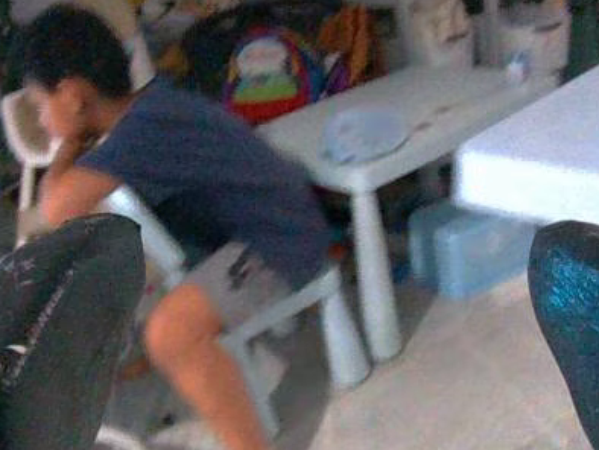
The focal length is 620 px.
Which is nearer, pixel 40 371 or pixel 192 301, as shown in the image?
pixel 40 371

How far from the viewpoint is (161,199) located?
100.7 cm

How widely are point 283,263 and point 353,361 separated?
0.346 metres

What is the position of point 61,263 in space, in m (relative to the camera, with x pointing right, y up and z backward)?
(-0.029, -0.005, -0.075)

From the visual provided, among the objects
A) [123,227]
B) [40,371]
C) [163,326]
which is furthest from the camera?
[163,326]

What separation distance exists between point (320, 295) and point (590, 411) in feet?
3.796

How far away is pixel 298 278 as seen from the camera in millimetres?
1151

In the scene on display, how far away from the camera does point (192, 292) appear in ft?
3.303

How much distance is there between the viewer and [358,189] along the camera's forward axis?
123.2cm

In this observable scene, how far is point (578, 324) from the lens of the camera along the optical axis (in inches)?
3.49

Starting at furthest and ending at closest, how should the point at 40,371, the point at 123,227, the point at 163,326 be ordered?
the point at 163,326 → the point at 123,227 → the point at 40,371

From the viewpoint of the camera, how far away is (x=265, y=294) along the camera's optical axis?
1118 millimetres

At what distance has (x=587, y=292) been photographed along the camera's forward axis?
0.276ft

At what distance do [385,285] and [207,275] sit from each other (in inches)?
17.76

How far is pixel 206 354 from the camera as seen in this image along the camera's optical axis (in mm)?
999

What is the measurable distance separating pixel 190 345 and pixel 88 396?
0.931m

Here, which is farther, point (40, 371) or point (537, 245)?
point (537, 245)

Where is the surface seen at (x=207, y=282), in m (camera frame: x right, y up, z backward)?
(-0.153, -0.094, -1.028)

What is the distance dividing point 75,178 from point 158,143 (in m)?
0.152

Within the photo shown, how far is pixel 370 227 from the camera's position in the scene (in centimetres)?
127.6

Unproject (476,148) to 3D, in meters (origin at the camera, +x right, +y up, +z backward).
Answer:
(0.135, 0.059, -0.472)

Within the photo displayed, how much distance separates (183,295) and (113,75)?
1.300ft
